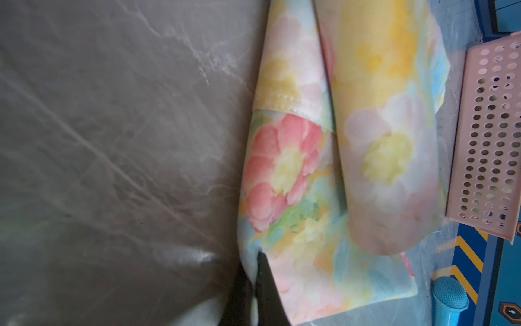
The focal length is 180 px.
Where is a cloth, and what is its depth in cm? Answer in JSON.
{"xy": [330, 277], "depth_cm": 11.4}
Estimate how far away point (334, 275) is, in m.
0.115
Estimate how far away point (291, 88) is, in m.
0.080
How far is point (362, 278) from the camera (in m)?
0.120
